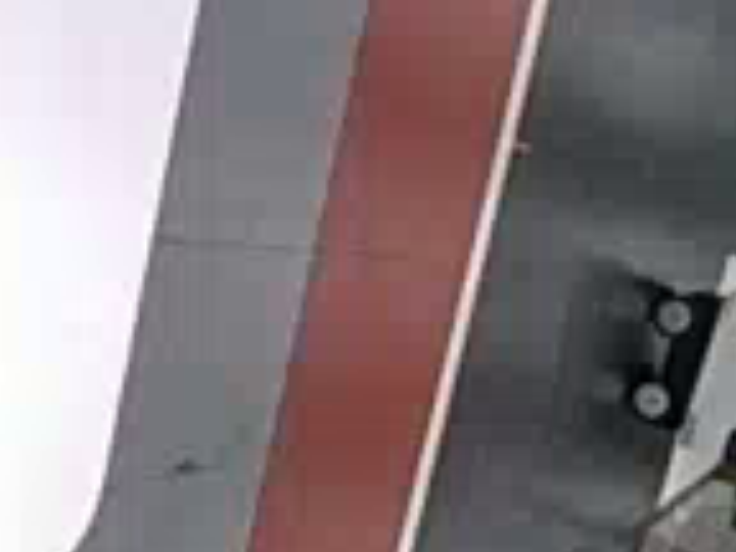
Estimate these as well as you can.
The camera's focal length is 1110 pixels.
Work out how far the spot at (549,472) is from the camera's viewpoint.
424 centimetres
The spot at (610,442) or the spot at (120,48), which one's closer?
The spot at (120,48)
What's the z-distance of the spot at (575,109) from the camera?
344 centimetres
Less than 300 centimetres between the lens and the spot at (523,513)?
No
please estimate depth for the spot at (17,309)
39 centimetres
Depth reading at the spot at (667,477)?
648 centimetres
